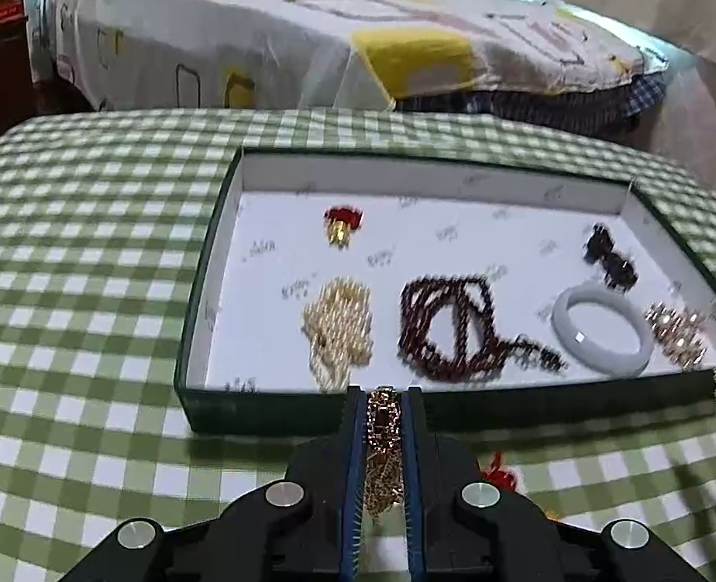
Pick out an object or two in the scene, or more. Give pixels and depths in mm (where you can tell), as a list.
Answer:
- pearl strand [339, 324]
- green tray [261, 409]: 183 mm
- small red charm [342, 223]: 316 mm
- pale bangle [602, 329]

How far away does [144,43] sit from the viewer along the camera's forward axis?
852 millimetres

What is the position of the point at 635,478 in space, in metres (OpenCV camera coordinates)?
(0.135, 0.093, 0.193)

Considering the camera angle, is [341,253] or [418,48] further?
[418,48]

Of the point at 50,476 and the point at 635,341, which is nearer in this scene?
the point at 50,476

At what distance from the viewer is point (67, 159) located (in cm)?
36.7

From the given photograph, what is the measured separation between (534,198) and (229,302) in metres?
0.256

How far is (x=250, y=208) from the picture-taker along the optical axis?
0.328 meters

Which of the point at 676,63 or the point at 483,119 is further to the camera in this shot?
the point at 676,63

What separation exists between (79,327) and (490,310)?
226 millimetres

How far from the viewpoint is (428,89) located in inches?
23.71

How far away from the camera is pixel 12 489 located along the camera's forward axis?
0.157 m

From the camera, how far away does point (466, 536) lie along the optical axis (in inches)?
2.68

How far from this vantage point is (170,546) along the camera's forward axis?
66 millimetres

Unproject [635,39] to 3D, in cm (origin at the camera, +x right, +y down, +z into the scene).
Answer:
(99.4, -91.6, 134.5)

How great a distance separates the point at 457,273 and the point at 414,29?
46.3 cm

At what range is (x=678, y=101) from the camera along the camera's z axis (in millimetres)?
1351

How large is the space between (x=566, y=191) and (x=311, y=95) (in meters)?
0.349
